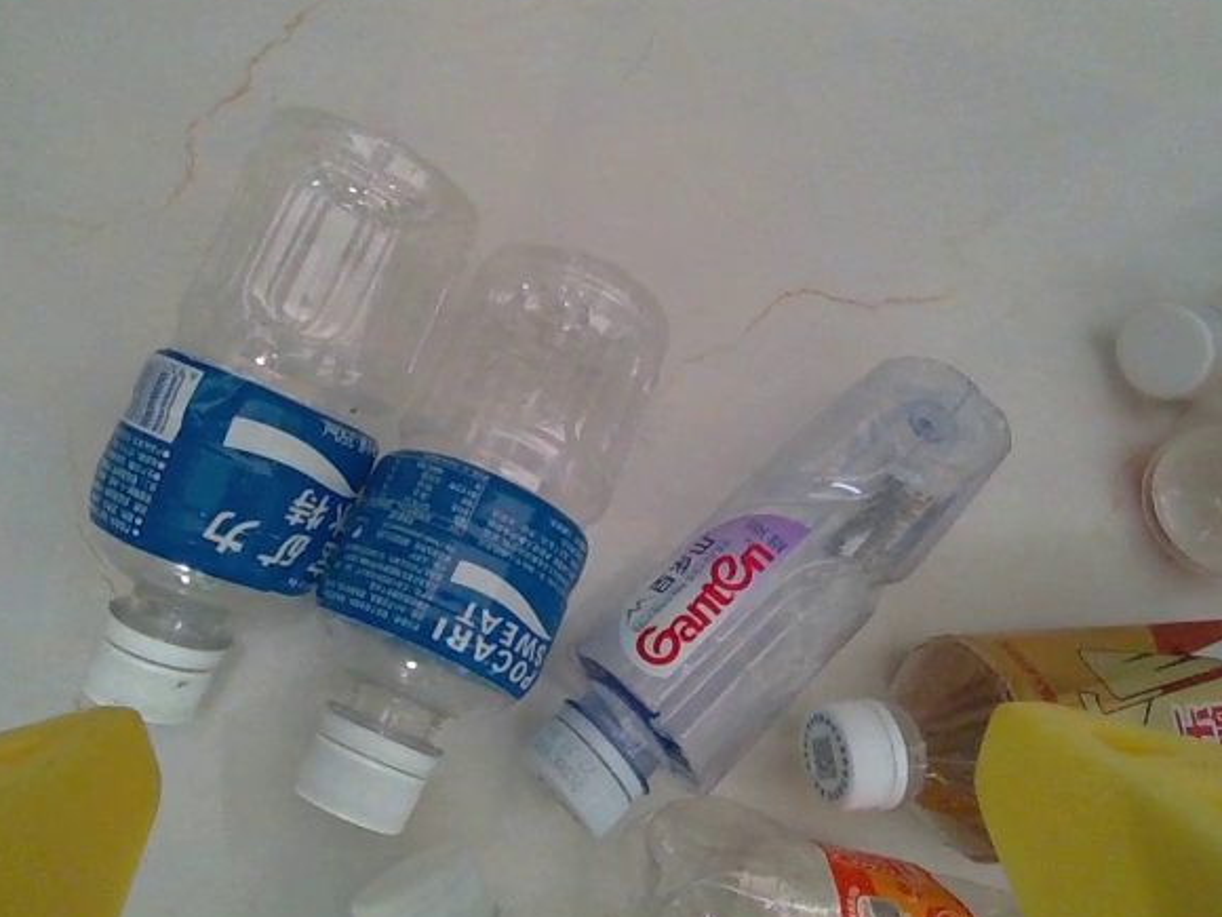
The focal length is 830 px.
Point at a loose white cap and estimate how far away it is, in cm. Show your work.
Location: (1164, 350)
Opposite edges: (1166, 304), (1166, 399)
Span in the image = 399 - 304 = 95 px
Real span ≈ 3.8 cm
Distance from the camera = focal length · real span / span in the image = 830 · 3.8 / 95 = 33.2 cm
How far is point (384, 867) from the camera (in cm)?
23.2
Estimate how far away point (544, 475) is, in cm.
21.6
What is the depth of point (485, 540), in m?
0.202
